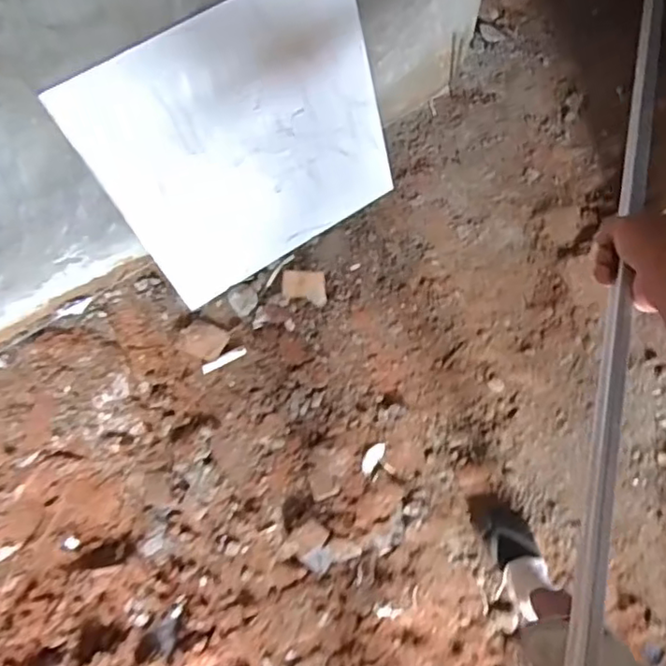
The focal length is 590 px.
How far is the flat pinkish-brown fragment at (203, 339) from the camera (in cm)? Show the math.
Edge pixels: (182, 329), (222, 353)
Actual size ≈ 11.2 cm
Apparent size = √((222 − 182)² + (353 − 329)²) = 47 px
Depth = focal length × actual size / apparent size = 590 × 11.2 / 47 = 140.6 cm
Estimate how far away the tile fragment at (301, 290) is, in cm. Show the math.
Edge pixels: (281, 289), (326, 289)
Actual size ≈ 11.1 cm
Apparent size = 326 − 281 = 45 px
Depth = focal length × actual size / apparent size = 590 × 11.1 / 45 = 145.5 cm
